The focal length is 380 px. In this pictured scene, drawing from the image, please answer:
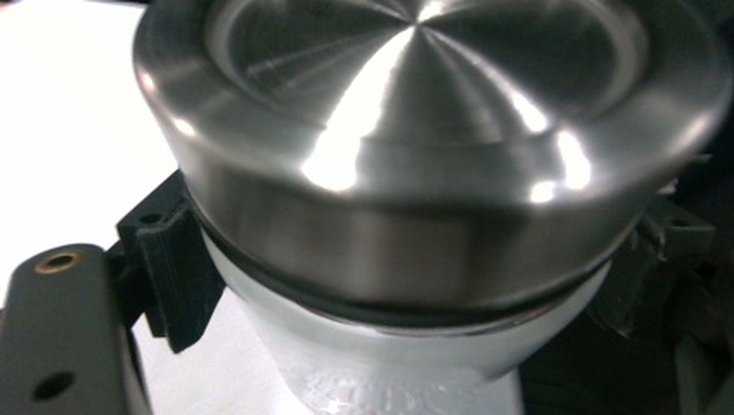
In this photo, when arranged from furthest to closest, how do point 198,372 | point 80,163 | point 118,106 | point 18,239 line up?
1. point 118,106
2. point 80,163
3. point 18,239
4. point 198,372

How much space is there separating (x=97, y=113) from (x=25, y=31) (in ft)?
0.60

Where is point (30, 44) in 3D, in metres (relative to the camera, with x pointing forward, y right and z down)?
(0.388, -0.350, -0.170)

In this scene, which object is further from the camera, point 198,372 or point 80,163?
point 80,163

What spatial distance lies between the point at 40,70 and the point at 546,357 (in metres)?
0.50

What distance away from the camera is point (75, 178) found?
283mm

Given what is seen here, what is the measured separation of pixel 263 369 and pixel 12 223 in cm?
20.5

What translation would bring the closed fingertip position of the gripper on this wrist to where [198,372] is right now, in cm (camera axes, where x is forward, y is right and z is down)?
(9.9, -9.8, 9.6)

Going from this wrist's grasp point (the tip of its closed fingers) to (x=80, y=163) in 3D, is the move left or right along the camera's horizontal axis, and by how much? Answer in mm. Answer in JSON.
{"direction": "left", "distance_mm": 230}

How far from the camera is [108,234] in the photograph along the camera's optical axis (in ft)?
0.84

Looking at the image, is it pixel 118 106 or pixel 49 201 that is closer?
pixel 49 201

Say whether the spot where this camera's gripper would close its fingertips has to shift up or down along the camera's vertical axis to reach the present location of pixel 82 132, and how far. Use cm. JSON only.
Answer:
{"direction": "up", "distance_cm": 5.9}

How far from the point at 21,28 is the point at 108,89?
16.1cm

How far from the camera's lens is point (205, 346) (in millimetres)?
216

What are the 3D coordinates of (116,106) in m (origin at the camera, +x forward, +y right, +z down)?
(0.337, -0.226, -0.092)

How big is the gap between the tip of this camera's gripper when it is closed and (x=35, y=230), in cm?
27.3

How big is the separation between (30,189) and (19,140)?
0.06 metres

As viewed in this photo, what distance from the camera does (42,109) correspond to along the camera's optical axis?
32.7 cm

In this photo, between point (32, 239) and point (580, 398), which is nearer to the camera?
point (580, 398)

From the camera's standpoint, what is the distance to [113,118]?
327 mm

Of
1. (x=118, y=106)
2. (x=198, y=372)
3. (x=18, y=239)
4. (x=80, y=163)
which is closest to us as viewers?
(x=198, y=372)

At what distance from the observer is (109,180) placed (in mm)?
284

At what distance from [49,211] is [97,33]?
0.839 feet

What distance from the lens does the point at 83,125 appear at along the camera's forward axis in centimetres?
31.9

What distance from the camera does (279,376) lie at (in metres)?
0.21

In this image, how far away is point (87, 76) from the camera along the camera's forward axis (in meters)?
0.36

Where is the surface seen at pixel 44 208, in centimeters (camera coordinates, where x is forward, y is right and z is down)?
(26.4, -22.9, 0.0)
